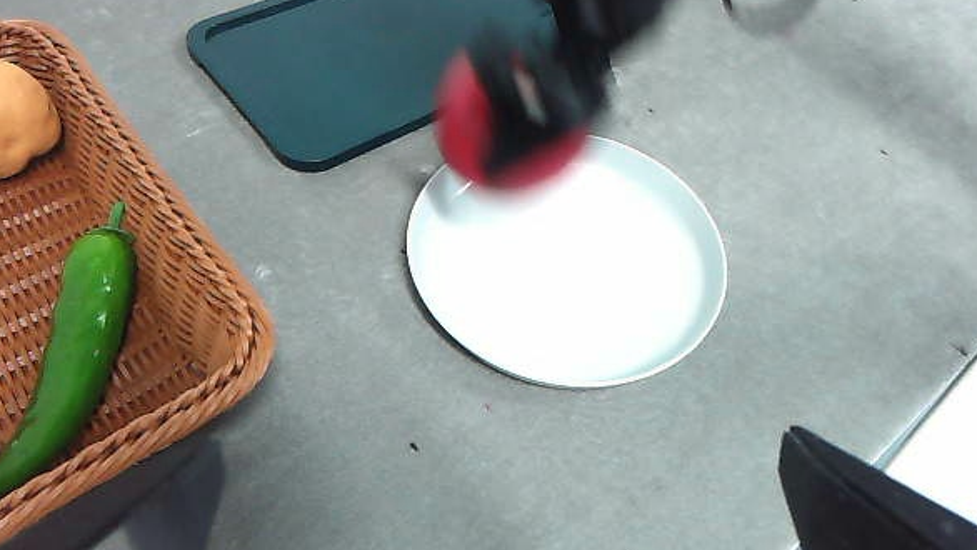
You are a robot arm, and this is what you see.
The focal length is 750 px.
To aim at the tomato at column 501, row 122, where should the TCP go, across and up or down?
Answer:
Lining the jaws up with the tomato at column 501, row 122 requires a translation of 0.3 cm left and 0.8 cm up.
am i left of the green pepper at column 77, row 344
Reply YES or NO.
Answer:
NO.
How far does the hand have to reach forward to get level with the green pepper at column 77, row 344?
Answer:
Along the gripper's pointing direction, the green pepper at column 77, row 344 lies ahead of the fingertips by 21.2 cm.
